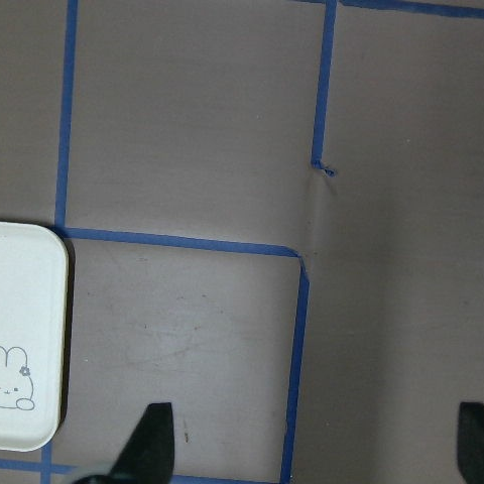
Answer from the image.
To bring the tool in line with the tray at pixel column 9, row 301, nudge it left.
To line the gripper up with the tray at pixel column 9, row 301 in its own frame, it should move 0.282 meters to the left and 0.032 meters down.
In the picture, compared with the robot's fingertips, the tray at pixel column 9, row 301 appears higher.
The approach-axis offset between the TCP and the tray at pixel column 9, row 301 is 0.291 meters.
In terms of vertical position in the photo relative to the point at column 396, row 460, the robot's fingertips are further up.
